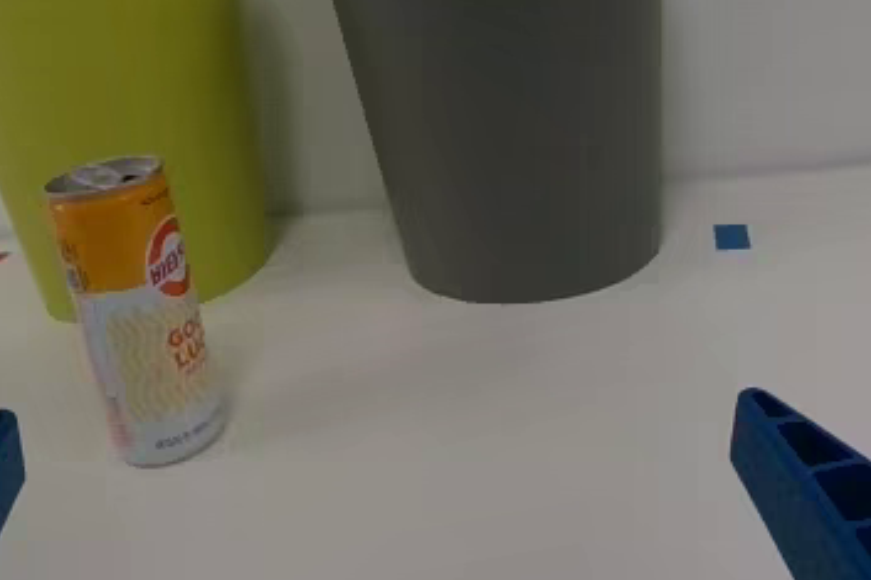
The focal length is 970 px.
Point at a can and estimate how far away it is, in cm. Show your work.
Position in the image: (122, 248)
Edges: (99, 160), (175, 460)
Size in pixels = √((175 − 99)² + (460 − 160)²) = 309 px
True size ≈ 13.9 cm
Depth = focal length × true size / size in pixels = 970 × 13.9 / 309 = 43.6 cm
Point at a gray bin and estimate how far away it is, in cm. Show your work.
Position in the image: (511, 82)
Edges: (367, 114), (659, 66)
Size in pixels = √((659 − 367)² + (114 − 66)²) = 296 px
True size ≈ 16.3 cm
Depth = focal length × true size / size in pixels = 970 × 16.3 / 296 = 53.4 cm
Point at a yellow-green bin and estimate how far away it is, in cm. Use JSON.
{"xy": [43, 72], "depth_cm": 54.2}
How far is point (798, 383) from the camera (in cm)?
41.6
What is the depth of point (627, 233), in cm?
54.0
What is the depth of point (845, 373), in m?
0.419
